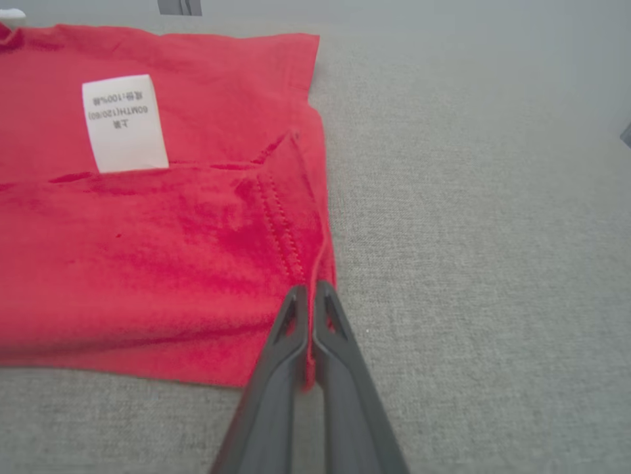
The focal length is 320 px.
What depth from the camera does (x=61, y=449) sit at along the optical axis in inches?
3.22

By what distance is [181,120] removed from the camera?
16.6 cm

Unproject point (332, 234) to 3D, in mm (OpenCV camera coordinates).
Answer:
(7, -1, 129)

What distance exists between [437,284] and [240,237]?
0.075 meters

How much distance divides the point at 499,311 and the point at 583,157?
0.143 metres

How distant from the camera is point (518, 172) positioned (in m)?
0.173

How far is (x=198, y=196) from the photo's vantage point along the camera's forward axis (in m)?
0.133

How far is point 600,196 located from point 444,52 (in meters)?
0.182

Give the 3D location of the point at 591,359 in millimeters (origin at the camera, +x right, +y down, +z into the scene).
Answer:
(95, 42, 111)

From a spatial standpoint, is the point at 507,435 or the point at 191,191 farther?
the point at 191,191

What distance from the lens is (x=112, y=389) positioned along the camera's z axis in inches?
3.59

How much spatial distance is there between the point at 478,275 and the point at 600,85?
0.809 m

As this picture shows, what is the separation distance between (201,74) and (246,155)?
7.9 centimetres

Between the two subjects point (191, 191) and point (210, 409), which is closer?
point (210, 409)

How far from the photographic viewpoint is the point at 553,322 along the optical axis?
0.387 ft

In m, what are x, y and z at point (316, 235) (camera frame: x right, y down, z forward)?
(0.000, -0.001, 0.121)

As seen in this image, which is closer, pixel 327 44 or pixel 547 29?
pixel 327 44

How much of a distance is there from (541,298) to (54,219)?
7.37 inches

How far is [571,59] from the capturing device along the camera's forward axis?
2.023 feet

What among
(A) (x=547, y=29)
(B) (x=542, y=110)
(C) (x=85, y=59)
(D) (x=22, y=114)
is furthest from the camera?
(A) (x=547, y=29)

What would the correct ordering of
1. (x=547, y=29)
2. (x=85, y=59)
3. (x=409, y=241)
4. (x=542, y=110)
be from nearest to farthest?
(x=409, y=241) < (x=85, y=59) < (x=542, y=110) < (x=547, y=29)

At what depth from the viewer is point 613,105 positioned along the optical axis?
2.259 ft

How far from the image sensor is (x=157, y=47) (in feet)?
0.654
